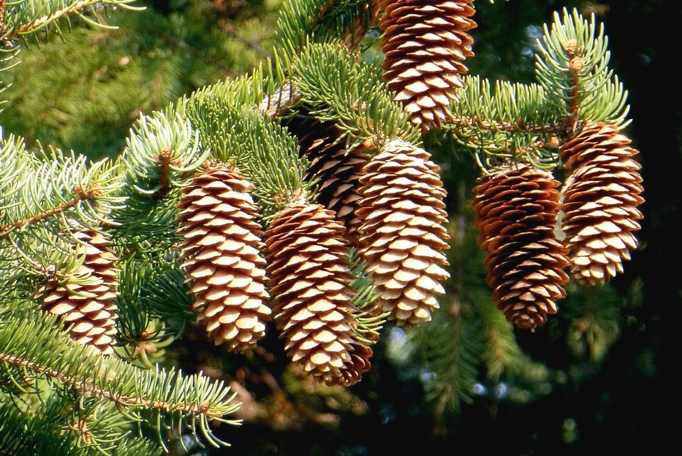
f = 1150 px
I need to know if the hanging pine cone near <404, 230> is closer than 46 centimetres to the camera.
Nope
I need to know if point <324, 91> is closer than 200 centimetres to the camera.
Yep
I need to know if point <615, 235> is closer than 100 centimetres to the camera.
Yep
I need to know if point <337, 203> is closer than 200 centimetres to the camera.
Yep
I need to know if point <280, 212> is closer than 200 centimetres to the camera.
Yep
